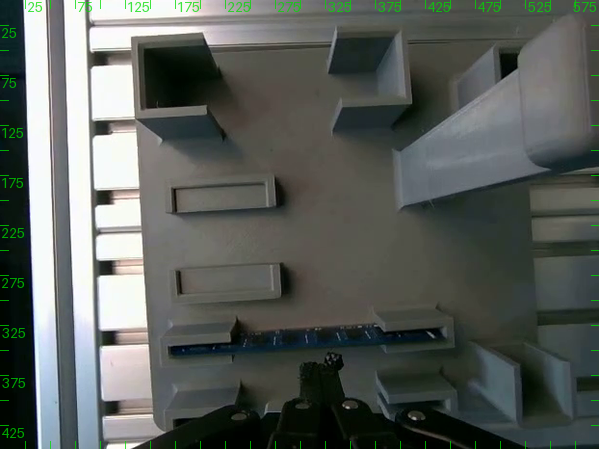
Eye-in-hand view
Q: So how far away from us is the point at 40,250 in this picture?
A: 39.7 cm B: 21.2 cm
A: B
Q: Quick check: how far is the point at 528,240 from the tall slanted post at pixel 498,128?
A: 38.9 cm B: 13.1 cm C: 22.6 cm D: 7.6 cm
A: B
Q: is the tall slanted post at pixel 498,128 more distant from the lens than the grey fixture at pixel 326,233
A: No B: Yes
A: A
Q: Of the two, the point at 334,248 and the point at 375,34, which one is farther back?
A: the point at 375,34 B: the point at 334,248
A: B
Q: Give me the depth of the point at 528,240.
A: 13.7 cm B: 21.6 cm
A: B
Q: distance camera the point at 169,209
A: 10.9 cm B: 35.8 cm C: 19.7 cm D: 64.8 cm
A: C
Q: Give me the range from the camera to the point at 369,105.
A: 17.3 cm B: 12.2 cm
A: A
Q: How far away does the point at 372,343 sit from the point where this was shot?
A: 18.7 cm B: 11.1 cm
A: A
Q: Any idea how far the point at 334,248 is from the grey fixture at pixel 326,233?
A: 0.9 cm
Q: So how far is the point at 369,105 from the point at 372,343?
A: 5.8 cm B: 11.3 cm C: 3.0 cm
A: B
